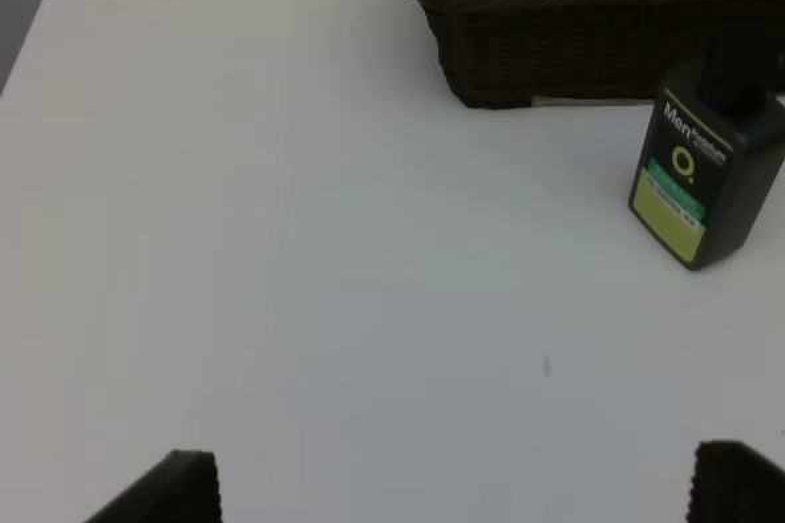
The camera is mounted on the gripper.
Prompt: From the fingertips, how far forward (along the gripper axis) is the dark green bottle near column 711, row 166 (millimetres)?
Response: 267 mm

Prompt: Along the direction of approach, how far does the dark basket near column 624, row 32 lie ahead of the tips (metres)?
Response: 0.380 m

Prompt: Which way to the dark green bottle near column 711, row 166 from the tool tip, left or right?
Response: right

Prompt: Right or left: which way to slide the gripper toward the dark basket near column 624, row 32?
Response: right

